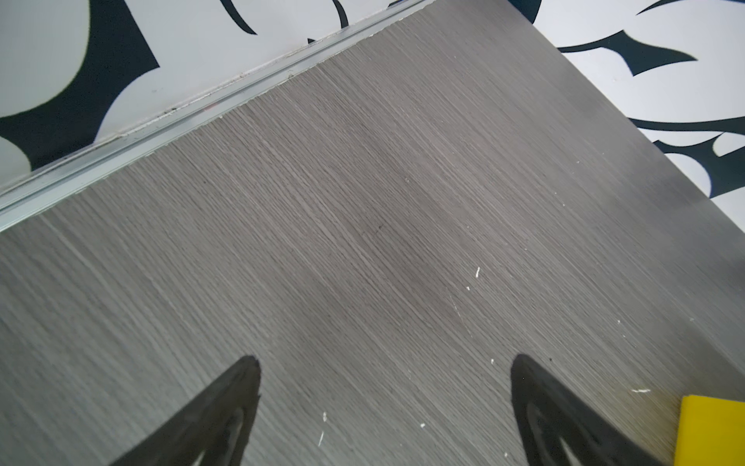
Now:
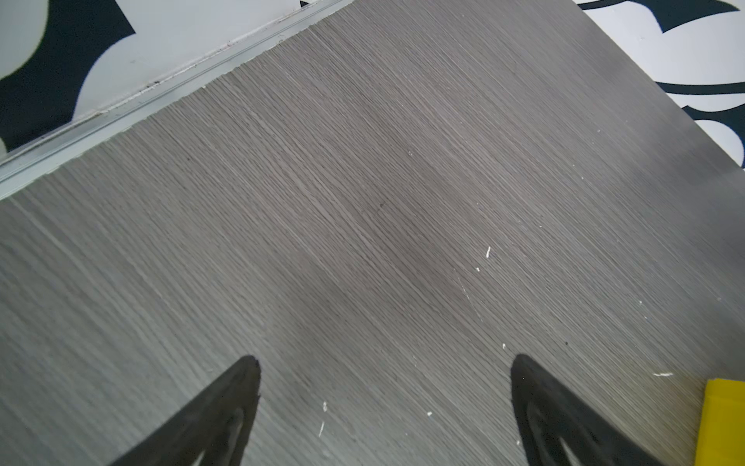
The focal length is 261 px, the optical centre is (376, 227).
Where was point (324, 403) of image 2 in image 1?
[324, 414]
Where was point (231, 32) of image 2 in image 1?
[244, 66]
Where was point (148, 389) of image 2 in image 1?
[160, 397]
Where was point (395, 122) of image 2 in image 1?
[393, 151]
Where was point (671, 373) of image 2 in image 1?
[648, 389]
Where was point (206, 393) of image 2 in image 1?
on the gripper
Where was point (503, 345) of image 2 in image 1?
[491, 360]
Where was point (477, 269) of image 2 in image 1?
[468, 288]
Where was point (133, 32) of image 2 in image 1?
[157, 65]
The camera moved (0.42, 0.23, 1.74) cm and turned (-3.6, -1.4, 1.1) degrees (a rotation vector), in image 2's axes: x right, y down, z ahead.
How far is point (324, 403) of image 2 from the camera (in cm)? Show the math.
Match in image 1: (324, 414)
Lens distortion: small, but non-square pixels can throw off triangulation
Estimated depth ~ 15.8 cm
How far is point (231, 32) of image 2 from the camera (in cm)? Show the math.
Match in image 1: (244, 66)
Lens distortion: small, but non-square pixels can throw off triangulation
Estimated depth ~ 25.8 cm
